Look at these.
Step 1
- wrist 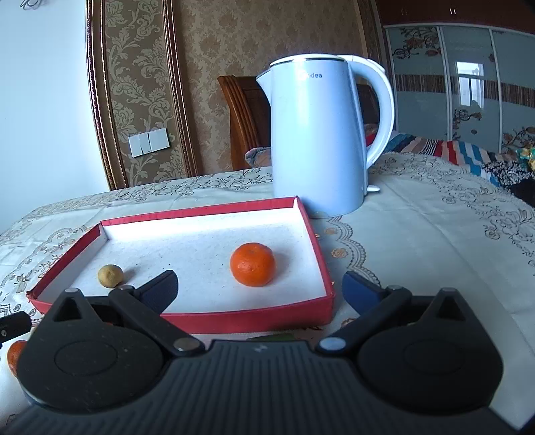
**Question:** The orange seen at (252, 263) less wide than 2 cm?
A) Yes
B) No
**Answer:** B

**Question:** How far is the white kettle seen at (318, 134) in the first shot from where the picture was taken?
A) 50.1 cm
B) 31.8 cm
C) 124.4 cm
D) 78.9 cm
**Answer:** B

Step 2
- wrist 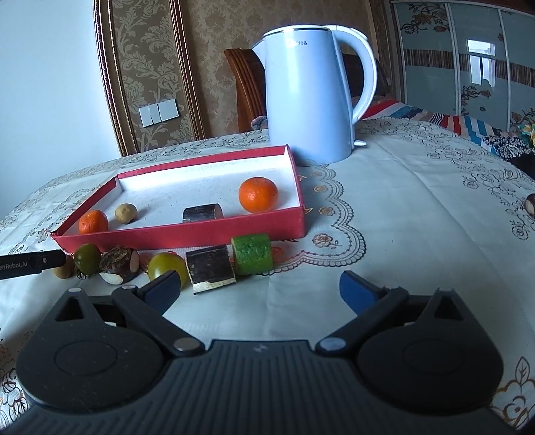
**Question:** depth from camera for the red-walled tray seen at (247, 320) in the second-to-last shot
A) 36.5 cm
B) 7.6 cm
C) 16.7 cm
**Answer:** C

